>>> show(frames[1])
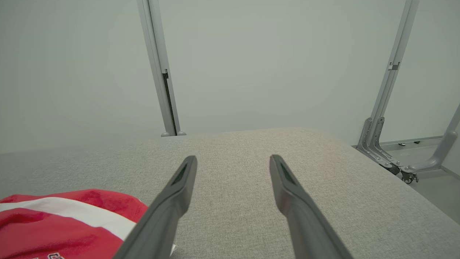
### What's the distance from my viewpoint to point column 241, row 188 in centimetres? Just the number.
27.3

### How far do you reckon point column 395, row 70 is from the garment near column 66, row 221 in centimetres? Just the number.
120.6

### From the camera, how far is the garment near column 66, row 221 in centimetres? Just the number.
17.7

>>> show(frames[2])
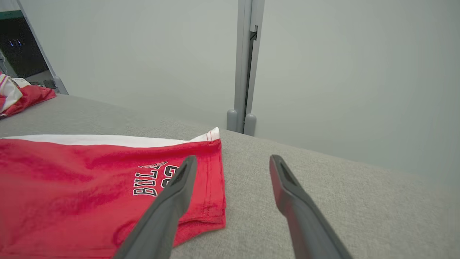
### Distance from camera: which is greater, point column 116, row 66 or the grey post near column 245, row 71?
point column 116, row 66

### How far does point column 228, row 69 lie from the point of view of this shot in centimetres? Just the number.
59.6

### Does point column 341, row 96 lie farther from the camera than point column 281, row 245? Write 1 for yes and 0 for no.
1

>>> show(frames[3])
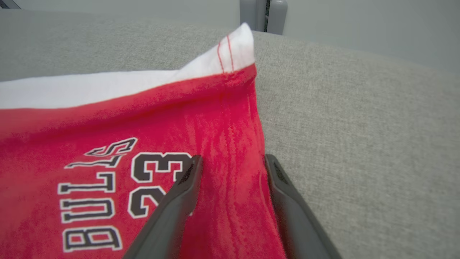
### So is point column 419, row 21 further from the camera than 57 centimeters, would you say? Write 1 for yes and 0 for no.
0

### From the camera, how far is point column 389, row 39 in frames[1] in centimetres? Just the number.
77.9

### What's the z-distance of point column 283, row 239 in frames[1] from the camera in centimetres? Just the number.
19.7

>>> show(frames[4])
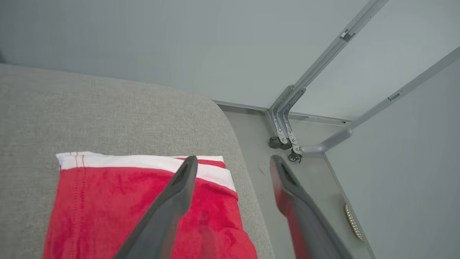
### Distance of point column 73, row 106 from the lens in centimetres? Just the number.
20.0

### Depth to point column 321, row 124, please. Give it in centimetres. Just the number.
121.7

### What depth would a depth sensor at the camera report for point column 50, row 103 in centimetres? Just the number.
18.9

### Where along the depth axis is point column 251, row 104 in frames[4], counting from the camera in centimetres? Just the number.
86.0

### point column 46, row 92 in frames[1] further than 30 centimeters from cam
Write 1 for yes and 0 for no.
1

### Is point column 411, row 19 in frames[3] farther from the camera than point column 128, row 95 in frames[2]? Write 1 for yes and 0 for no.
0

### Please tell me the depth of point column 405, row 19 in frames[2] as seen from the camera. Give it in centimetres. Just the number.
38.2

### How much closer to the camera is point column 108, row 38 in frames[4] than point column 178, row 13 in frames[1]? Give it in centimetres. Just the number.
18.4

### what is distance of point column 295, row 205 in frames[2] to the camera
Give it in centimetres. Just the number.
7.3

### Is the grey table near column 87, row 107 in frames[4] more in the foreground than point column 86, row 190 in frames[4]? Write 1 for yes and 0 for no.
0

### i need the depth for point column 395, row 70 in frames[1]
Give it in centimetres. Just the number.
83.4

